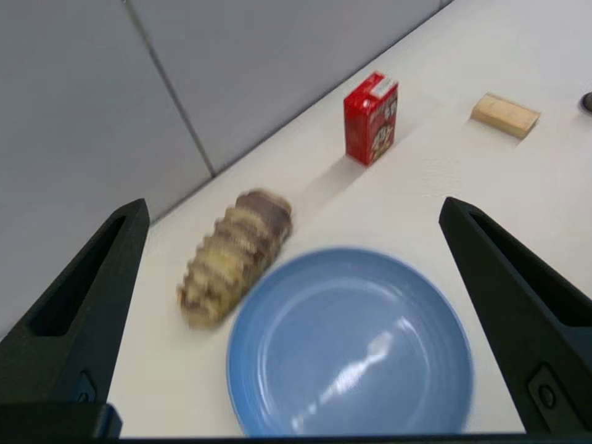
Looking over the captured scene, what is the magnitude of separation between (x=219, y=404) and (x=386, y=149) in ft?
1.063

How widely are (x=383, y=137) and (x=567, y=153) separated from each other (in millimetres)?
188

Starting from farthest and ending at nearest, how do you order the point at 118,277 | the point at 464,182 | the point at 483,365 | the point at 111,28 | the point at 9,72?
the point at 464,182, the point at 483,365, the point at 111,28, the point at 9,72, the point at 118,277

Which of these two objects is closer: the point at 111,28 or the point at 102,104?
the point at 111,28

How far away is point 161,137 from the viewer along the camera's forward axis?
40.3 centimetres

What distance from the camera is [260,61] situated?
43.1 cm

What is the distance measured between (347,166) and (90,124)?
273 mm

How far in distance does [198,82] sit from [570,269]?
0.389 metres

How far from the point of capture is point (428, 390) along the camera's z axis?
32.7 centimetres

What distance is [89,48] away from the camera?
0.995 ft

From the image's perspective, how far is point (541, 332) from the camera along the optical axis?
8.0cm

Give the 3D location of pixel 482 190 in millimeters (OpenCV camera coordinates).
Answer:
(192, -33, 424)

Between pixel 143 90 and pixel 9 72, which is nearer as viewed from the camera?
pixel 9 72

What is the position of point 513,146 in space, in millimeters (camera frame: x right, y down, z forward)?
(234, -82, 446)

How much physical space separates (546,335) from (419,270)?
0.318 meters

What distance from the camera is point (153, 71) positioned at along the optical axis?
35.4 centimetres

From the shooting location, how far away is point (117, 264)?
90 millimetres

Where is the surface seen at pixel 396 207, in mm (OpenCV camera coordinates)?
(105, -15, 428)

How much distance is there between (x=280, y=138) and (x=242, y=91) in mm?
87

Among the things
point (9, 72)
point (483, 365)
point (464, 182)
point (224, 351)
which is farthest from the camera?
point (464, 182)

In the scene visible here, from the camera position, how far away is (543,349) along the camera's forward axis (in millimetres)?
80

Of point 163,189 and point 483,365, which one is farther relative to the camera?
point 163,189

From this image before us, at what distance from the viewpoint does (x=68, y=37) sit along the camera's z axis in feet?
0.948
